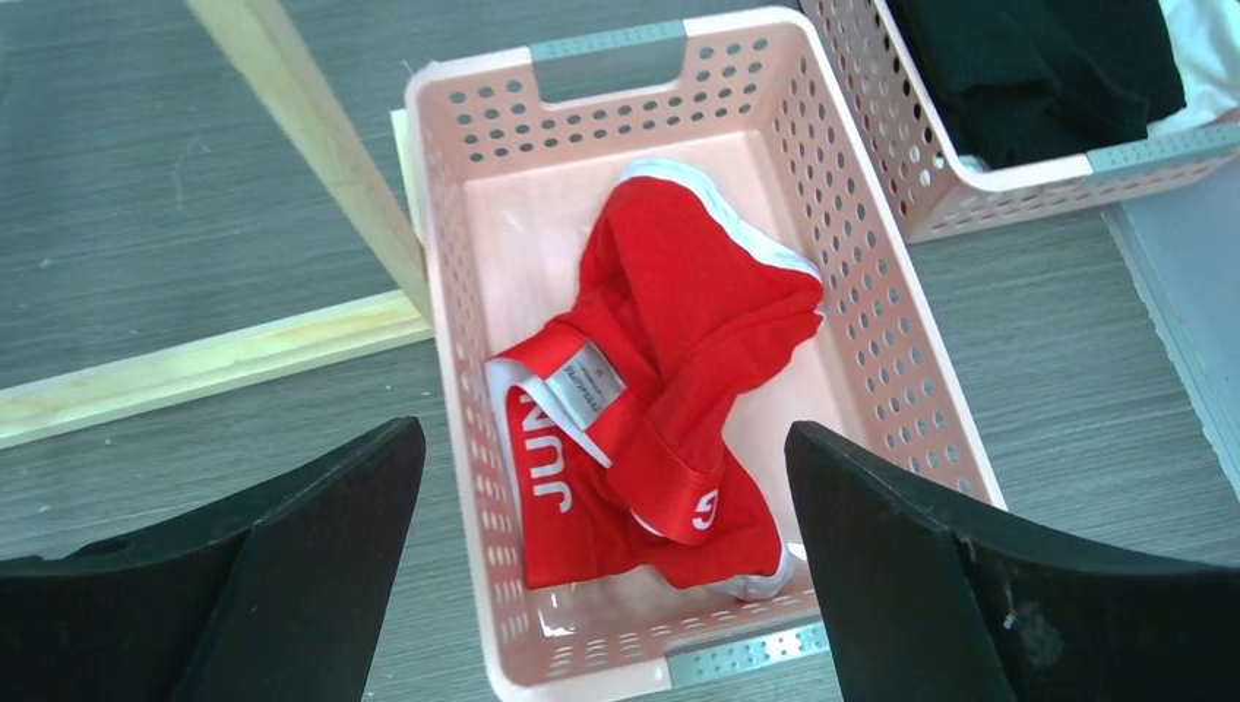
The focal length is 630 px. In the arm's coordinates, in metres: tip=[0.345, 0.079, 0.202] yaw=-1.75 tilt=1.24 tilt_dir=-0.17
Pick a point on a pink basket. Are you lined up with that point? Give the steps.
Pink basket: pixel (522, 157)
Where the gripper would land, going straight down: (612, 519)
Error right in the picture ≈ -0.053 m
Error up in the picture ≈ 0.209 m
Picture right, in the arm's axes = (cos(yaw), sin(yaw)) = (cos(-1.75), sin(-1.75)) = (-0.178, -0.984)
Picture up, in the arm's axes = (-sin(yaw), cos(yaw)) = (0.984, -0.178)
Move = error right × picture right + error up × picture up = -0.053 × (-0.178, -0.984) + 0.209 × (0.984, -0.178) = (0.215, 0.015) m
New position = tip + move = (0.345, 0.079) + (0.215, 0.015) = (0.560, 0.094) m
Distance to move = √(0.215² + 0.015²) = 0.216 m
Lined up (within 0.02 m)? 0.216 ≥ 0.02, so no
